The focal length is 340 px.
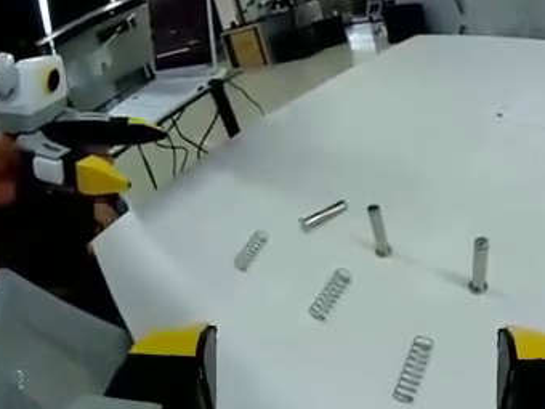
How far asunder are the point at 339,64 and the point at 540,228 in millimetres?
3935

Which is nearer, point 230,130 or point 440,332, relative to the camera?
point 440,332

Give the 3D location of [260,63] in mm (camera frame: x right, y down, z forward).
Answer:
(-255, -2150, 4936)

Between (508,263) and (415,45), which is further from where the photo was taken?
(415,45)

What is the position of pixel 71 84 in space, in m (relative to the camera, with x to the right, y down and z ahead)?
(-3.612, -1.932, 4.889)

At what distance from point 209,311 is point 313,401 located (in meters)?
0.156

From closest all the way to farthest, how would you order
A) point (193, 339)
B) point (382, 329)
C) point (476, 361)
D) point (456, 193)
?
point (193, 339) < point (476, 361) < point (382, 329) < point (456, 193)

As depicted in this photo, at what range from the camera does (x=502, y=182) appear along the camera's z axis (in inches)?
13.11

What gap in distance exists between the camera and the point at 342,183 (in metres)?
0.447

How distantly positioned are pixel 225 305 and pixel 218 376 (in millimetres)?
84

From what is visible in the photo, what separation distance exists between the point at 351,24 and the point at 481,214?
5519mm

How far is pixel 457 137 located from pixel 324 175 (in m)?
0.208

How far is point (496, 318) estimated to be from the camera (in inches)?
8.57

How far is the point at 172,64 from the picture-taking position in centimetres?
73.1

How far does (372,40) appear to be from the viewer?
4.451 m

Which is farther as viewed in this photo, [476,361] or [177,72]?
[177,72]

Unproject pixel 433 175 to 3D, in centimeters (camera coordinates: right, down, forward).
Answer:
(20.1, -3.6, 39.1)

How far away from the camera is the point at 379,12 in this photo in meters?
4.452

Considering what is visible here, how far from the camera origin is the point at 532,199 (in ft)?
0.955

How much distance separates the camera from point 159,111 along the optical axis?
57.6cm

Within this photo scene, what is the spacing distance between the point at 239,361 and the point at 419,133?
0.415 metres

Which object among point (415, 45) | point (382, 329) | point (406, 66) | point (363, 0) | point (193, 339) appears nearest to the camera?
point (193, 339)

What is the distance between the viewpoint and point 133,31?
5.064 m
